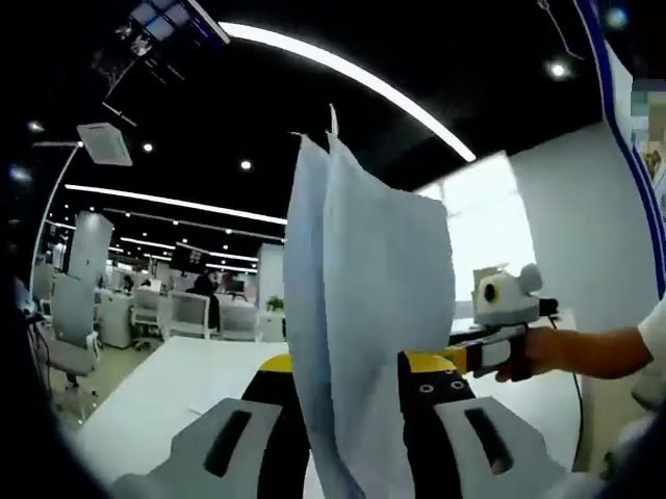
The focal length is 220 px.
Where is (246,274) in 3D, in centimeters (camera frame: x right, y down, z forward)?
(-326.9, 76.3, 610.2)

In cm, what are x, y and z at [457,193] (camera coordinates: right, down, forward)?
(146.3, -78.9, 276.3)

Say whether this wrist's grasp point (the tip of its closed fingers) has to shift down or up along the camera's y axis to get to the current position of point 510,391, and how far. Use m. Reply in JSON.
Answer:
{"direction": "down", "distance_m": 0.239}

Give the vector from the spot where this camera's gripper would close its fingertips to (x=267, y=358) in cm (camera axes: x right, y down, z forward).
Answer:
(-30.7, 34.3, 56.0)

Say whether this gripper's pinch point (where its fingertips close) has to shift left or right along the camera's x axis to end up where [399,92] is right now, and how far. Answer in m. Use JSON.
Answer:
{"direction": "right", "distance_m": 0.376}

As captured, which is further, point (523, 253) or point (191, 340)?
point (523, 253)

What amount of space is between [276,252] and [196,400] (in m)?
6.030

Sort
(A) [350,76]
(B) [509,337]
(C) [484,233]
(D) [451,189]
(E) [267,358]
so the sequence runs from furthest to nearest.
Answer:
(D) [451,189] > (C) [484,233] > (A) [350,76] > (E) [267,358] > (B) [509,337]

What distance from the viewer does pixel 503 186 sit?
216.9 cm

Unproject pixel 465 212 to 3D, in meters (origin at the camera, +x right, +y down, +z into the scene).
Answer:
(1.499, -0.499, 2.621)

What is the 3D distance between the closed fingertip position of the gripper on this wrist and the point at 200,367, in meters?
0.609

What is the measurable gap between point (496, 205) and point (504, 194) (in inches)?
6.61

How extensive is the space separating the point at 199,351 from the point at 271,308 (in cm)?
312.2

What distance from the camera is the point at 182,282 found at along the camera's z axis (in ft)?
7.260

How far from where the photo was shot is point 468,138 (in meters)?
2.480

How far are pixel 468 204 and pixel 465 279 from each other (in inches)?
39.06

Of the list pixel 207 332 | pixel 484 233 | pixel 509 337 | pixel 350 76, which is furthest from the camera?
pixel 484 233

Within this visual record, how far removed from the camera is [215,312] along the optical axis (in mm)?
1963

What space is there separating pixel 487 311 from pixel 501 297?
25 millimetres

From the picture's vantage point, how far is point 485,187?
239.4 cm

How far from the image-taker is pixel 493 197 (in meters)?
2.280

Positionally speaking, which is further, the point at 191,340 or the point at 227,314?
the point at 227,314

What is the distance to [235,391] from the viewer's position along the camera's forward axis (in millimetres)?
357

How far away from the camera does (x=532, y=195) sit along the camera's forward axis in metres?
1.824

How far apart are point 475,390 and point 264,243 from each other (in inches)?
242.42

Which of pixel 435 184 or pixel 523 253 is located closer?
pixel 523 253

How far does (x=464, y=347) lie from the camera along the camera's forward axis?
17.2 centimetres
